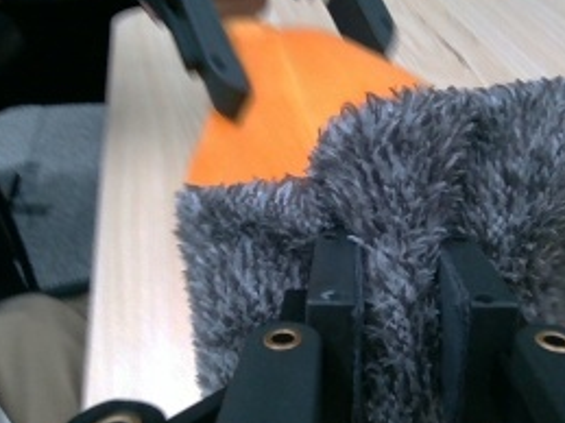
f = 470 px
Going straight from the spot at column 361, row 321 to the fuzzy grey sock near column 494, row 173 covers 4 cm.
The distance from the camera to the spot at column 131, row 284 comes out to 24 cm.
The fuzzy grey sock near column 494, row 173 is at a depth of 9 cm.
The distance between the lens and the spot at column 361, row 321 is 8 cm.
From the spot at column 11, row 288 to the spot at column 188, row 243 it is 50 cm.
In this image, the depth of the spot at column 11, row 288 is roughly 52 cm.
